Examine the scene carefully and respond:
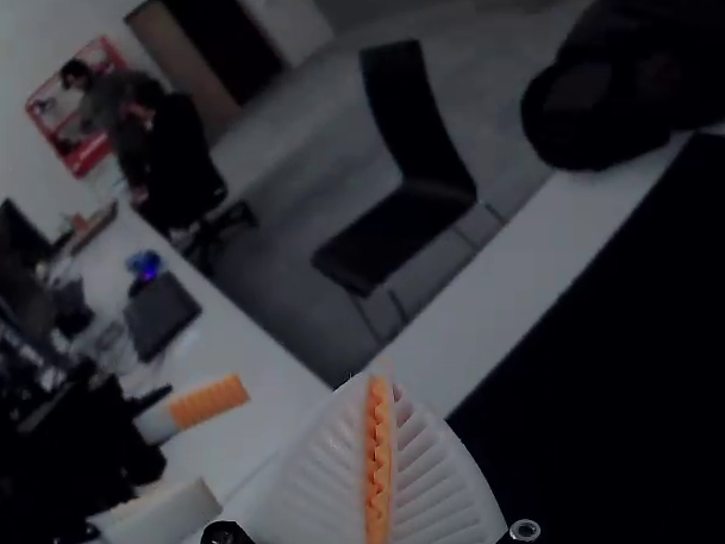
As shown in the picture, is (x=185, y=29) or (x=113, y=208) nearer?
(x=113, y=208)

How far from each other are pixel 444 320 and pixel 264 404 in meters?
0.29

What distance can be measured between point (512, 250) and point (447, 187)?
94.9 cm

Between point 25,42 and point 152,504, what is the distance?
14.949 ft

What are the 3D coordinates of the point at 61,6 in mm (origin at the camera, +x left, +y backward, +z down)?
(2167, -3872, -1917)

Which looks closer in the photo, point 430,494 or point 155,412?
point 430,494

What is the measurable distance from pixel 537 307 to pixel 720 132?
0.35 m

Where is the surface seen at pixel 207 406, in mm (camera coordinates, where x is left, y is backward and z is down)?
(69, -281, 60)

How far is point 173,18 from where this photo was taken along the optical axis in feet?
15.51

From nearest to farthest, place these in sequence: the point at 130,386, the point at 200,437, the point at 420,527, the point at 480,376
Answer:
1. the point at 420,527
2. the point at 480,376
3. the point at 200,437
4. the point at 130,386

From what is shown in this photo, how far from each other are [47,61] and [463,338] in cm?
421.7

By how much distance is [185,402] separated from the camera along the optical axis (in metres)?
0.28

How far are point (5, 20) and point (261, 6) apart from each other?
7.647 ft

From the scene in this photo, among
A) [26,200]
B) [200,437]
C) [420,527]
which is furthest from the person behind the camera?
[26,200]

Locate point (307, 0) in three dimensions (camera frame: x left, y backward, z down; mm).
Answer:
(488, -5385, -2414)

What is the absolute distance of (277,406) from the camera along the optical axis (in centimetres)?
87.5

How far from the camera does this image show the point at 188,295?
140.7 cm

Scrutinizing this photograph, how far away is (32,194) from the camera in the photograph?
399.2cm

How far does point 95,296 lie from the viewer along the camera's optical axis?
2.03m

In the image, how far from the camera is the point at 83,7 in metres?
3.99

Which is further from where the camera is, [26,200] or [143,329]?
[26,200]

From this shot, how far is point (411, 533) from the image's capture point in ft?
0.35

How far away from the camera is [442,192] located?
1.74 metres
